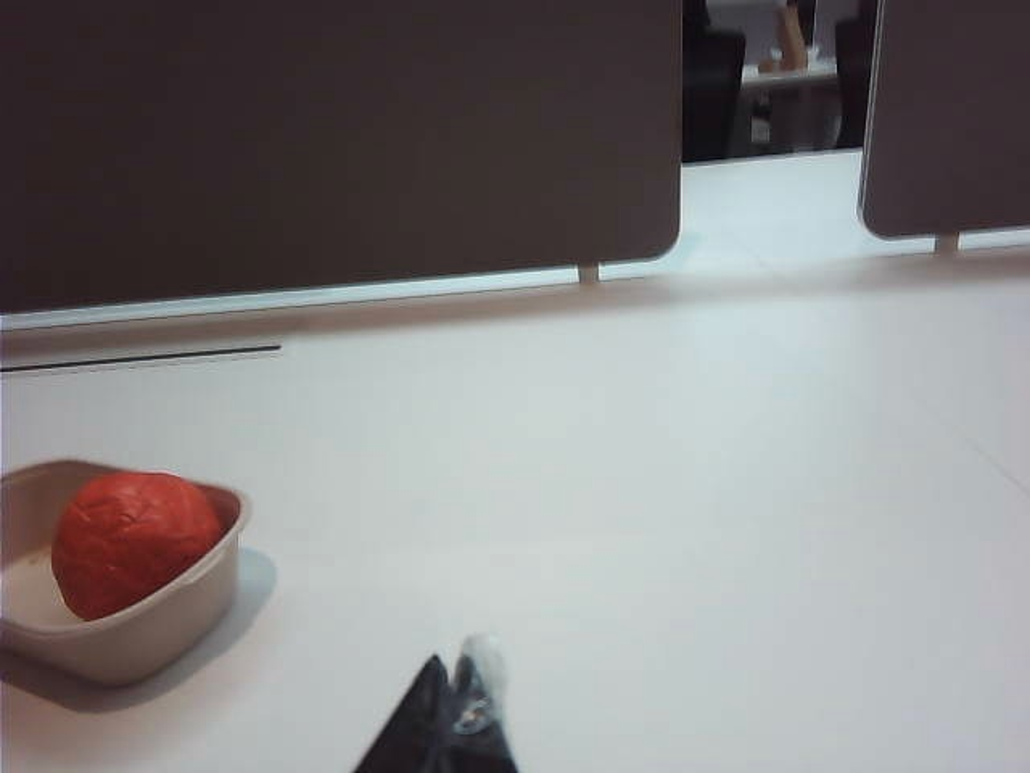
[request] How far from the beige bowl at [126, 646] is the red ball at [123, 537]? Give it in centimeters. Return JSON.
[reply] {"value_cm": 4.8}
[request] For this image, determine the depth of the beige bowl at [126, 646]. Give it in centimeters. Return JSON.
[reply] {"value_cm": 31.9}
